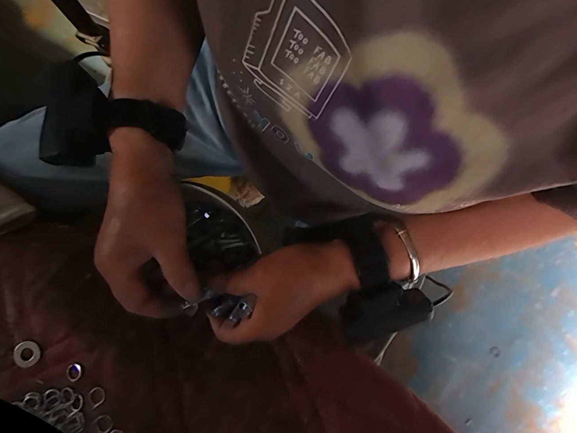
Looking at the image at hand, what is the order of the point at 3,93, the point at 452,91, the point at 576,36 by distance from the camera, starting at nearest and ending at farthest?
the point at 576,36
the point at 452,91
the point at 3,93

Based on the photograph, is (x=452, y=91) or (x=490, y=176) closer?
(x=452, y=91)

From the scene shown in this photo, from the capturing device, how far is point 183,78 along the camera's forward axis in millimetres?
265

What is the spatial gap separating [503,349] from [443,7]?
2.619ft

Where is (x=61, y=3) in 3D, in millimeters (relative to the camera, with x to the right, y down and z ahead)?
(-476, -446, 660)

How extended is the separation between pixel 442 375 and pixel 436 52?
74.9 cm

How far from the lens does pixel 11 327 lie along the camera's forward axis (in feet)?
0.89

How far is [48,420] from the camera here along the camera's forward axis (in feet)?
0.84

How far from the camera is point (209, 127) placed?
38.7cm

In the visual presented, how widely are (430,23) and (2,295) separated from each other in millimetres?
380

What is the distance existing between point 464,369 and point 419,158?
2.324 feet

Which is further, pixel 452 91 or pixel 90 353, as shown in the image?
pixel 90 353

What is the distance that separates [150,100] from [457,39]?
197mm

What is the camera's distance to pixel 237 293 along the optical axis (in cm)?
26.4

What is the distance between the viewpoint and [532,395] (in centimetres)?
69.4

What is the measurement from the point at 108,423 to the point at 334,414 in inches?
7.18

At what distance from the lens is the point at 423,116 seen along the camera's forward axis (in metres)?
0.18

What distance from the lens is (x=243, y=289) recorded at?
257 millimetres

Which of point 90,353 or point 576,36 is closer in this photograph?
point 576,36

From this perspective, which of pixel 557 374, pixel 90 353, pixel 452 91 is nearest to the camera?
pixel 452 91

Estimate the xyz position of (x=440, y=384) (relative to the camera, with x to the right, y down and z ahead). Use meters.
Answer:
(0.331, 0.366, 0.698)

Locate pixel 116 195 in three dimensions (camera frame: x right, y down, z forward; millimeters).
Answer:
(-120, -15, 222)

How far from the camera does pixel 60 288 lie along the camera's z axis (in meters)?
0.29
